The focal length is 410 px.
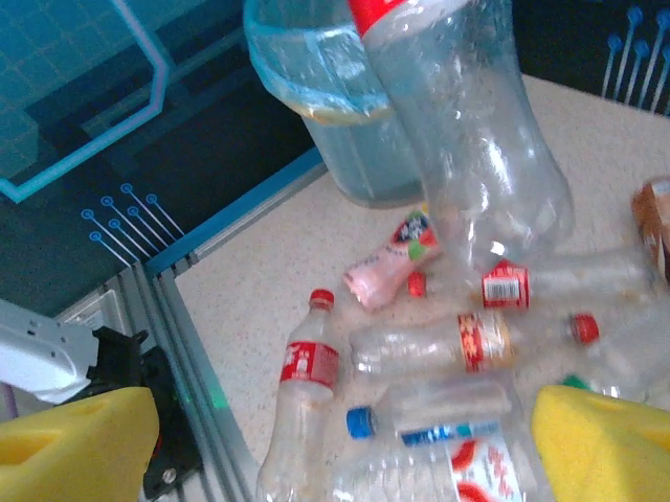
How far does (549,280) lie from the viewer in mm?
420

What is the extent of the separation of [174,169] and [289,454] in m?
0.50

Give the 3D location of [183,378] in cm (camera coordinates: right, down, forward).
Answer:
(-21.0, 16.9, 56.0)

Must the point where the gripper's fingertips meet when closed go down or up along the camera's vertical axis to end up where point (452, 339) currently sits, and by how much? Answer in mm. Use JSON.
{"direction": "down", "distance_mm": 49}

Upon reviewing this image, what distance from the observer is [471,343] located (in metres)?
0.40

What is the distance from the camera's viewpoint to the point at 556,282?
0.42 m

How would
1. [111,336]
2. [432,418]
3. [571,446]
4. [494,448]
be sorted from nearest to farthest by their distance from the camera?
[571,446] < [494,448] < [432,418] < [111,336]

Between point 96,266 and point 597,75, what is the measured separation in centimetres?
86.9

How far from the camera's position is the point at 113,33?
21.42 inches

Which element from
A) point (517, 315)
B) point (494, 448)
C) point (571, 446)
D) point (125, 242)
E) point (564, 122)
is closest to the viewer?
point (571, 446)

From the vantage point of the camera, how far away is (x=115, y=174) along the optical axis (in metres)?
0.64

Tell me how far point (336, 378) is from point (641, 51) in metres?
0.58

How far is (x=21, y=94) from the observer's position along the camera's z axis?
1.738 ft

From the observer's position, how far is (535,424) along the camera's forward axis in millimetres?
93

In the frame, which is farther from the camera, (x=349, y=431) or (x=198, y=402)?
(x=198, y=402)

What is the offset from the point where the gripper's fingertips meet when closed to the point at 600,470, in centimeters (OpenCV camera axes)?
(4.5, 0.3, -2.1)

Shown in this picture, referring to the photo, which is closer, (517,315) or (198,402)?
(517,315)

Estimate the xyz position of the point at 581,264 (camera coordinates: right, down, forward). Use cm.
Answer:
(25.2, 0.9, 41.8)

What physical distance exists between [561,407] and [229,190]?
0.74 m

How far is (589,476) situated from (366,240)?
529mm

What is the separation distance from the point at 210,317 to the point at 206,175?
0.877 feet

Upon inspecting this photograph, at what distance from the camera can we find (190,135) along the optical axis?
0.67m

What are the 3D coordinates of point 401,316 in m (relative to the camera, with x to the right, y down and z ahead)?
(0.080, 0.075, 0.503)

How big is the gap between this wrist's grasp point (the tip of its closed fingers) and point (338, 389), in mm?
398

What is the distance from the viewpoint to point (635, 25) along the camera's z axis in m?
0.53

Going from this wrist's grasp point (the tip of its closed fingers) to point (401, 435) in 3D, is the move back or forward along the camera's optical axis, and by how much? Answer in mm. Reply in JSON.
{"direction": "forward", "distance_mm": 293}

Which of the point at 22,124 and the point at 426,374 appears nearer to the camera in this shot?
the point at 426,374
